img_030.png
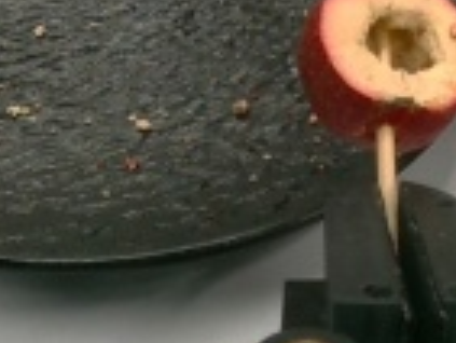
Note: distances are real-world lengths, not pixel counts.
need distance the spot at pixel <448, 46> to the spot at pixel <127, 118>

12.5 centimeters.

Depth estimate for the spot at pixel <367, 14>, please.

9.4 centimeters.

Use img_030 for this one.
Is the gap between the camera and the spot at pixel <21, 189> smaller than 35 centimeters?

Yes.

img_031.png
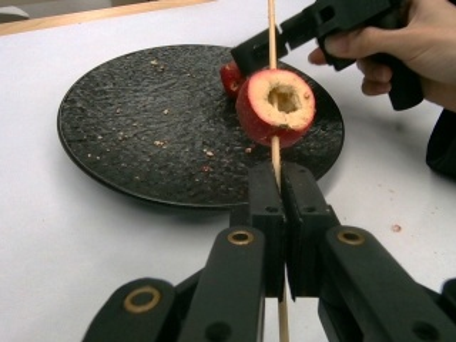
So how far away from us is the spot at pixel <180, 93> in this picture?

26.7 centimeters.

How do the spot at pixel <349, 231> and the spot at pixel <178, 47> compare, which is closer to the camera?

The spot at pixel <349, 231>.

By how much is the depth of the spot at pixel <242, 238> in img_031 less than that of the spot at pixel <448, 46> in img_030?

2.0 centimeters.

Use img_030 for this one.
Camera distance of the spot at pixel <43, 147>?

19.7 centimeters.

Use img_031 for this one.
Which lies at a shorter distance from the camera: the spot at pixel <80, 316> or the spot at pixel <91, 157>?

The spot at pixel <80, 316>.

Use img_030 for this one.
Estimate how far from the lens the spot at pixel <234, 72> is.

21.7 centimeters.

